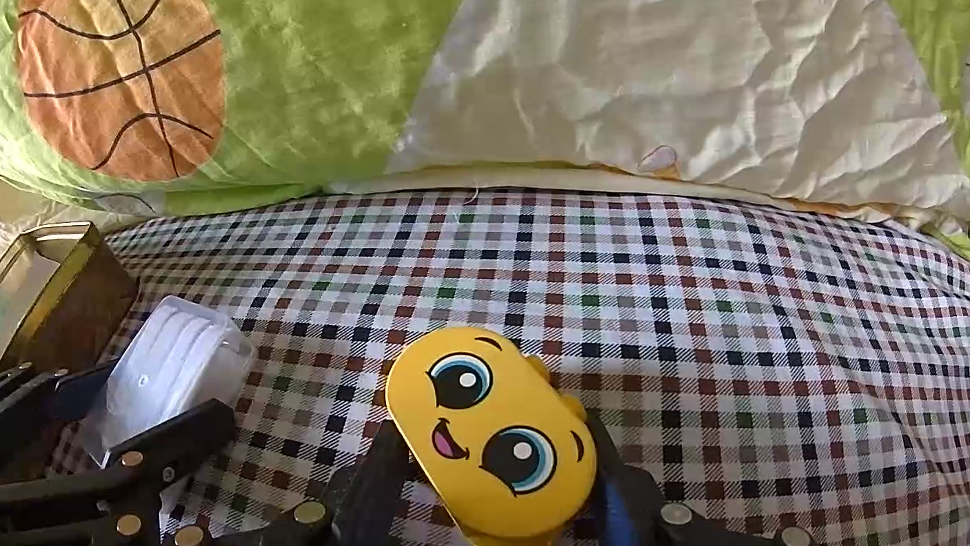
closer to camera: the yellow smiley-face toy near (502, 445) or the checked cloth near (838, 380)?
yellow smiley-face toy

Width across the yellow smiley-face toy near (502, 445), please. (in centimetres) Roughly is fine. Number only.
4

